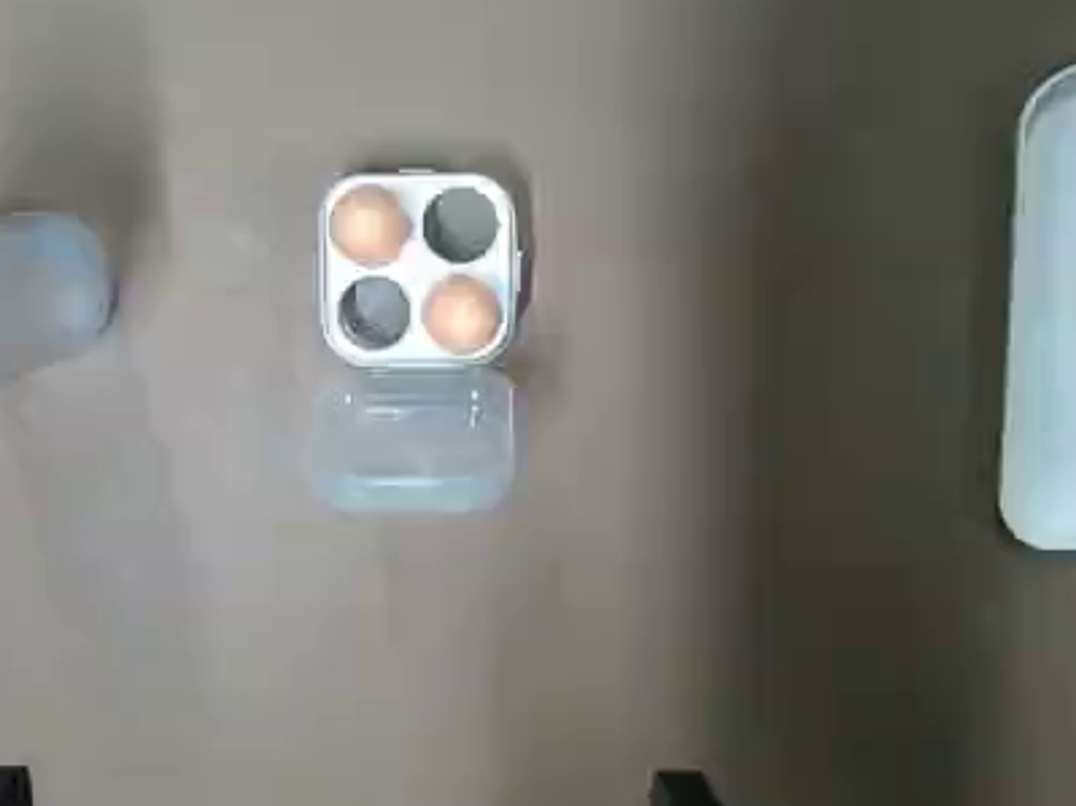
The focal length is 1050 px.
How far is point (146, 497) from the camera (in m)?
0.637
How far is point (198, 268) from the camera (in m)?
0.599
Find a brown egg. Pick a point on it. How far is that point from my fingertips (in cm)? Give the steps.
Where the fingertips would meet: at (348, 785), depth ≈ 15.6 cm
Brown egg: at (462, 311), depth ≈ 55.0 cm
Forward = object depth − fingertip depth = 55.0 − 15.6 = 39.4 cm
Right of the fingertips ≈ 3.9 cm
Down from the fingertips ≈ -12.1 cm
Distance = √(forward² + right² + down²) = √(39.4² + 3.9² + (-12.1)²) = 41.4 cm
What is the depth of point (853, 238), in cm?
57.1
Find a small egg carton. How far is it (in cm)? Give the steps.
Location: (462, 217)
Edge pixels: (319, 269), (519, 269)
Size in the image = 519 − 319 = 200 px
Physical size ≈ 10.7 cm
Distance = focal length × physical size ÷ size in the image = 1050 × 10.7 ÷ 200 = 56.2 cm
